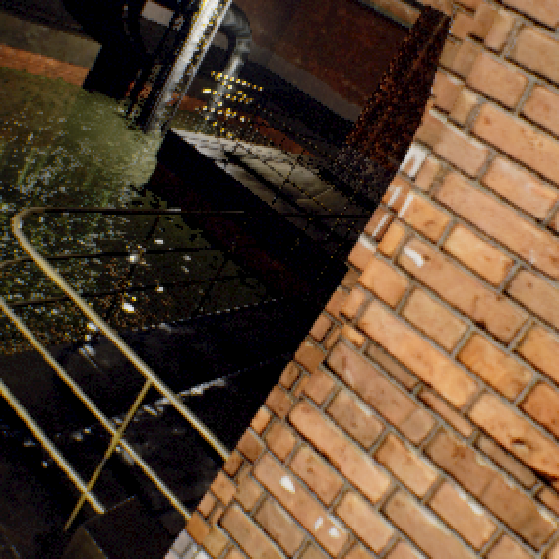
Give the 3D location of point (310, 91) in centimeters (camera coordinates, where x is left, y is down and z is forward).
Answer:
(-123, -746, 2409)

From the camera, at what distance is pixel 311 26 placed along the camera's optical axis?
2382 centimetres

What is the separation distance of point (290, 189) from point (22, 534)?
971cm

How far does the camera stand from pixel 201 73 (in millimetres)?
19806

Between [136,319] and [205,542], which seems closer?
[205,542]

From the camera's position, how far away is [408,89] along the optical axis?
1203 centimetres

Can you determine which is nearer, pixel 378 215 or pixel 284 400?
pixel 378 215

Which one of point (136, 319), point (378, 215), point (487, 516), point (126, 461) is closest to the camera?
point (487, 516)

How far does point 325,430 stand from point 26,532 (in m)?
2.29

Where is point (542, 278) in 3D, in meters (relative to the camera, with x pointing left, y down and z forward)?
(-0.52, -0.01, 1.23)

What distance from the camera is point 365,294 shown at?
147cm

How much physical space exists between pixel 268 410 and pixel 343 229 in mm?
10001

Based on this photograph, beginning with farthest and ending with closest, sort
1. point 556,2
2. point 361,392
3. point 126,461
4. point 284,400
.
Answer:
1. point 126,461
2. point 284,400
3. point 361,392
4. point 556,2

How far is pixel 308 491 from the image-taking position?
163 cm

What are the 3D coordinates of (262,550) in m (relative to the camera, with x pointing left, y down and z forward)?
(0.04, 0.70, 1.71)

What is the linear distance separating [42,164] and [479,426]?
17113mm

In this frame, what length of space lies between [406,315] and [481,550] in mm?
531

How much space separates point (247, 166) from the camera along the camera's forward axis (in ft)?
40.5

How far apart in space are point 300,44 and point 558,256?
81.3 ft

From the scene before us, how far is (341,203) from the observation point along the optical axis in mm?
12552

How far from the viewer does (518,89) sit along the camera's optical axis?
1.13 m

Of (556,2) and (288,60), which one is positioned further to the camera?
(288,60)

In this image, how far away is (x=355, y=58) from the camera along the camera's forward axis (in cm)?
2304
